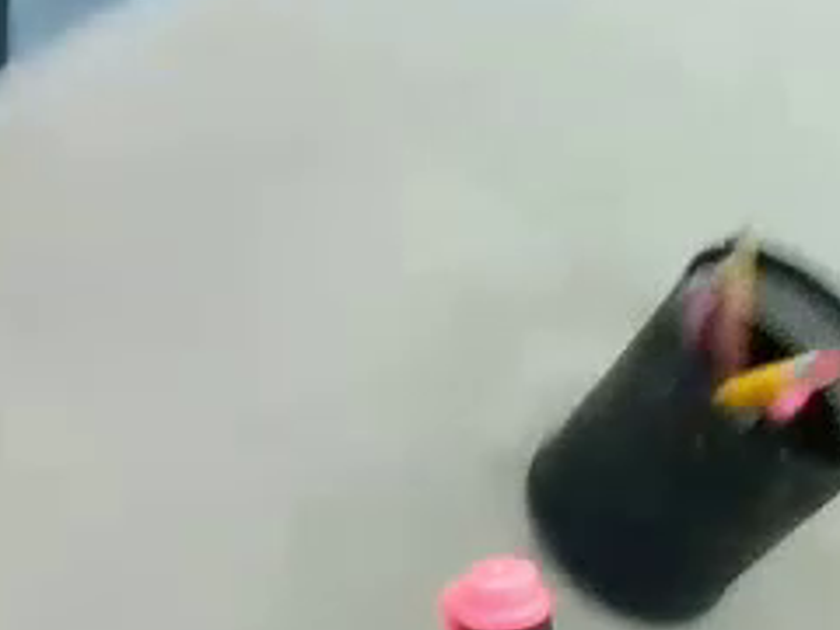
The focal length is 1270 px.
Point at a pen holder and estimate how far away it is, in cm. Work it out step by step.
Location: (666, 495)
Endpoints: (614, 364), (804, 518)
Span in pixels = √((804 - 614)² + (518 - 364)²) = 245 px
Actual span ≈ 7.3 cm
Distance = focal length · actual span / span in pixels = 1270 · 7.3 / 245 = 37.8 cm
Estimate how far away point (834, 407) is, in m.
0.379
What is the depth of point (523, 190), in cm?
50.7
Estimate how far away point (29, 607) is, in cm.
33.1
